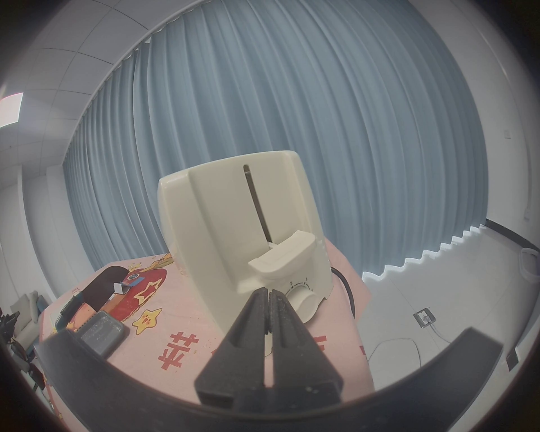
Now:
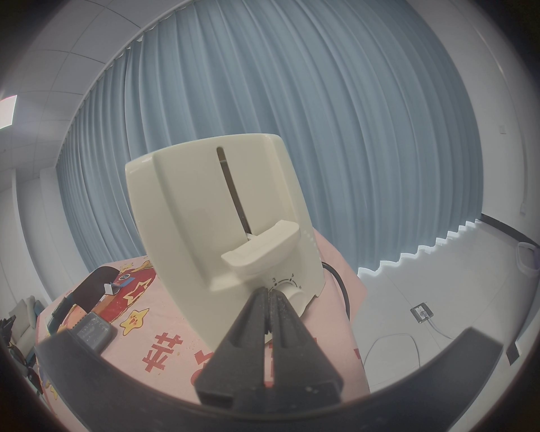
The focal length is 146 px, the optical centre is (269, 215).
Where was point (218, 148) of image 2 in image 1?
[245, 166]
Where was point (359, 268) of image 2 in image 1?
[364, 272]
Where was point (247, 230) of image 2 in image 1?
[269, 239]
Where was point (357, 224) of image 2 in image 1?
[362, 229]
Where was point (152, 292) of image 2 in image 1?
[163, 292]
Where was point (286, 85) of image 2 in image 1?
[293, 90]
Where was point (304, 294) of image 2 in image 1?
[315, 297]
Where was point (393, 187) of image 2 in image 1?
[398, 192]
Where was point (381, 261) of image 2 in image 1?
[386, 266]
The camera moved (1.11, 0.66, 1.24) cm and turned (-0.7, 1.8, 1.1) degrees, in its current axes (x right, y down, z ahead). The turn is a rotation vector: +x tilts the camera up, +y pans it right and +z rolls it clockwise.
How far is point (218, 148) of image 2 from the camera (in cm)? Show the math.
Same point in image 1: (245, 166)
Lens distortion: too large to triangulate
Depth by eye ≈ 8.4 cm
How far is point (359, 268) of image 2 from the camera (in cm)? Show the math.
Same point in image 1: (364, 272)
Lens distortion: too large to triangulate
Depth by eye ≈ 100.8 cm
